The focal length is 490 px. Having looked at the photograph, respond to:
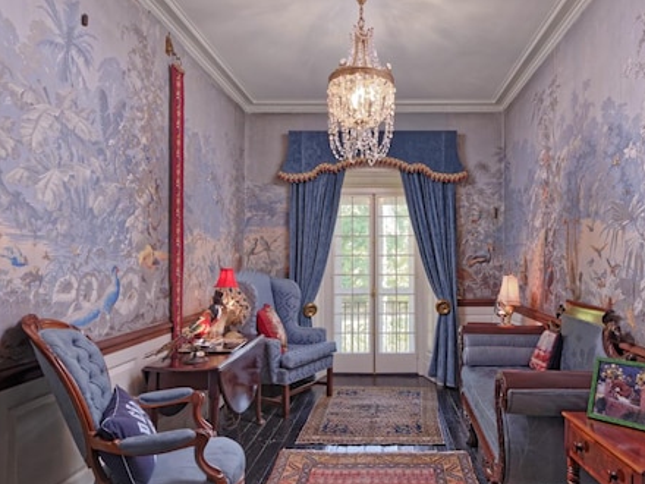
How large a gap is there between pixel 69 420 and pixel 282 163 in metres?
4.26

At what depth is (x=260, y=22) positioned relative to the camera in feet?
13.0

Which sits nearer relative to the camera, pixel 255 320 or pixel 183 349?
pixel 183 349

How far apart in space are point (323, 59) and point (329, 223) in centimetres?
192

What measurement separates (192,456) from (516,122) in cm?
449

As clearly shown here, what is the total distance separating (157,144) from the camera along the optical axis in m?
3.77

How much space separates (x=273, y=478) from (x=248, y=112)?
167 inches

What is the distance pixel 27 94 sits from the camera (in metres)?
2.45

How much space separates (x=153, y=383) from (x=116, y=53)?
81.5 inches

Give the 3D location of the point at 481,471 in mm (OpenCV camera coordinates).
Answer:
(1068, 1541, 3149)

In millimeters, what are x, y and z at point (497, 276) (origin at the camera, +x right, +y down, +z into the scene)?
(2081, 409, 5638)

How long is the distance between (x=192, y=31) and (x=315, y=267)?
279cm

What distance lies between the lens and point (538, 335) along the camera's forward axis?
3861 mm

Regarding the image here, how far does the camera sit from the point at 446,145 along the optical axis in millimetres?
5724

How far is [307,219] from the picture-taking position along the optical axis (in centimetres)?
587

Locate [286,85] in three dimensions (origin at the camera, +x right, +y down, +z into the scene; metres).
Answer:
(-0.36, -1.65, 5.38)

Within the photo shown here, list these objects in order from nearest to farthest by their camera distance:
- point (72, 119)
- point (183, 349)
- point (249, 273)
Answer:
point (72, 119) < point (183, 349) < point (249, 273)

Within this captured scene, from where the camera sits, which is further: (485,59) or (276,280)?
(276,280)

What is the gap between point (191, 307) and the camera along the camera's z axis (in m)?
4.43

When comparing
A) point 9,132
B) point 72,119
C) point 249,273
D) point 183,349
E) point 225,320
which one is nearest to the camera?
point 9,132

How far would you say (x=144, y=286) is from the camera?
3.52 metres

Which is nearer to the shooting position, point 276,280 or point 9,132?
point 9,132

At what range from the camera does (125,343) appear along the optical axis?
10.5ft
